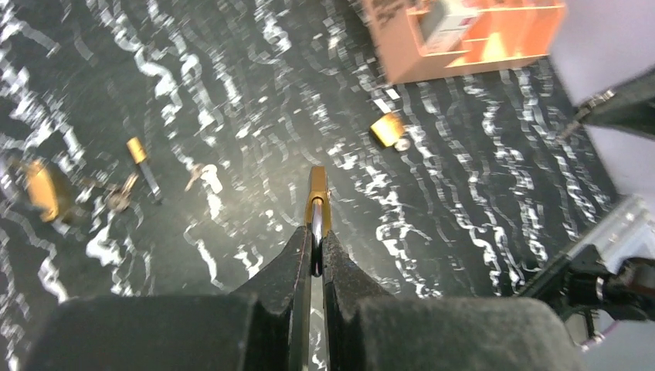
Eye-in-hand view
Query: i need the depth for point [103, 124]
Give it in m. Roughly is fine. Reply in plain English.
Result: The range from the camera to point [103, 124] is 0.38 metres.
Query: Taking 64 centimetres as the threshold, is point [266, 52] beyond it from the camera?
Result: No.
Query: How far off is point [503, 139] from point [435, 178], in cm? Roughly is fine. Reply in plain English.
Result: Taking depth into account, point [435, 178] and point [503, 139] are 18 centimetres apart.
